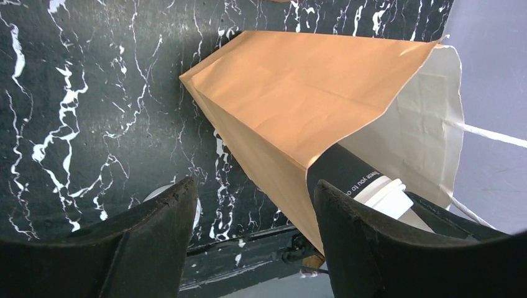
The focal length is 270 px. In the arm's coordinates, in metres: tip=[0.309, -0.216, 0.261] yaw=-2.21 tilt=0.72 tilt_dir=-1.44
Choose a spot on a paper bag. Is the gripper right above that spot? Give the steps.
Paper bag: pixel (289, 90)
Going straight down, the gripper lands at: (153, 102)
Offset right in the picture ≈ 0.054 m
Offset up in the picture ≈ 0.040 m
Picture right, in the arm's axes = (cos(yaw), sin(yaw)) = (cos(-2.21), sin(-2.21)) = (-0.597, -0.803)
Picture up, in the arm's axes = (-sin(yaw), cos(yaw)) = (0.803, -0.597)
Move = offset right * picture right + offset up * picture up = 0.054 * (-0.597, -0.803) + 0.040 * (0.803, -0.597) = (0.000, -0.067) m
Goal = tip + move = (0.309, -0.216) + (0.000, -0.067) = (0.309, -0.283) m
Length of the move = sqrt(0.000^2 + (-0.067)^2) = 0.067 m
Lined up (within 0.02 m)? 0.067 >= 0.02, so no
